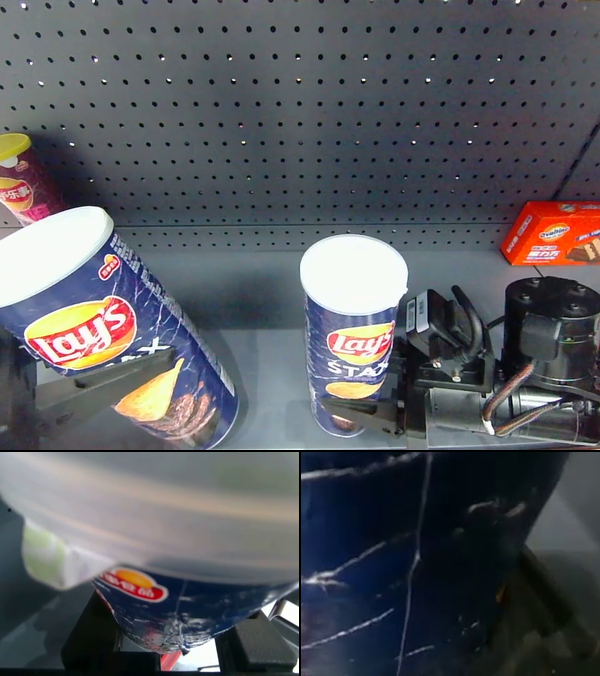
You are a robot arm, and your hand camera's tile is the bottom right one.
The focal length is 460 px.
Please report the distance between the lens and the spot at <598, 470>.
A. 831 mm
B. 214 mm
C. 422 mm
B.
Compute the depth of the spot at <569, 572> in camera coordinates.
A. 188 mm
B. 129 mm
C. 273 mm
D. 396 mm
A.
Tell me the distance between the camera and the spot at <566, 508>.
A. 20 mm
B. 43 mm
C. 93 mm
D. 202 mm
D.
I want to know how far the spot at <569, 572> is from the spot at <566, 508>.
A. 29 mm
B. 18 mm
A.
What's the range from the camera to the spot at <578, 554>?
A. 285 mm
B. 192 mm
B.
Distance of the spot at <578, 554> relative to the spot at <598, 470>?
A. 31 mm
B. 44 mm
B.
